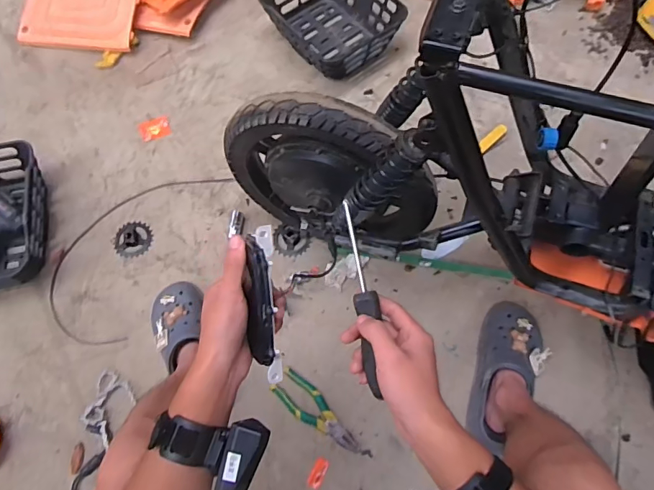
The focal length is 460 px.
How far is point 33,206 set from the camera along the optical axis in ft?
3.18

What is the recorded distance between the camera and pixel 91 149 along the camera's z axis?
3.714 feet

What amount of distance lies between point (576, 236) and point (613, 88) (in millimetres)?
742

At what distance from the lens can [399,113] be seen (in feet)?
2.41

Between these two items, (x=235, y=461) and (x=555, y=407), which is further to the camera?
(x=555, y=407)

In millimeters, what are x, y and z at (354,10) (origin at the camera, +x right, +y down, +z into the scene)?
(75, -644, 1251)

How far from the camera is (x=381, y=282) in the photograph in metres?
0.98

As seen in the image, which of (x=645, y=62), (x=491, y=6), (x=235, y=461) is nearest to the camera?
(x=235, y=461)

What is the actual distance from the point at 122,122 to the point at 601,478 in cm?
117.9

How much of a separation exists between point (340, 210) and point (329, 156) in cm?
9.5

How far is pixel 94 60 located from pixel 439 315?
1097 mm

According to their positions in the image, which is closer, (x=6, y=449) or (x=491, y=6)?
(x=491, y=6)

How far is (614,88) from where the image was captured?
1.18 metres

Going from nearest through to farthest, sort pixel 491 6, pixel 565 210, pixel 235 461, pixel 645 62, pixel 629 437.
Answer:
pixel 235 461
pixel 491 6
pixel 565 210
pixel 629 437
pixel 645 62

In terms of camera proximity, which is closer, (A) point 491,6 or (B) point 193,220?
(A) point 491,6

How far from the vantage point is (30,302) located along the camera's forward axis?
0.99 m

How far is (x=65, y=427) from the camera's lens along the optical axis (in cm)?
87.3

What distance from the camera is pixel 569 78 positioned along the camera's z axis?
1.15 m

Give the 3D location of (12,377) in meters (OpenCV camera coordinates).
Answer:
(-0.637, 0.269, 0.928)

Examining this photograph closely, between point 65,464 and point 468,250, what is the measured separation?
90.1cm

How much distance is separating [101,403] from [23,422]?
162 millimetres

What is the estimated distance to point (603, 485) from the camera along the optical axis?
0.42m

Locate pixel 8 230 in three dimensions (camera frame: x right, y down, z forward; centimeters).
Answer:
(-69.9, -3.1, 100.6)
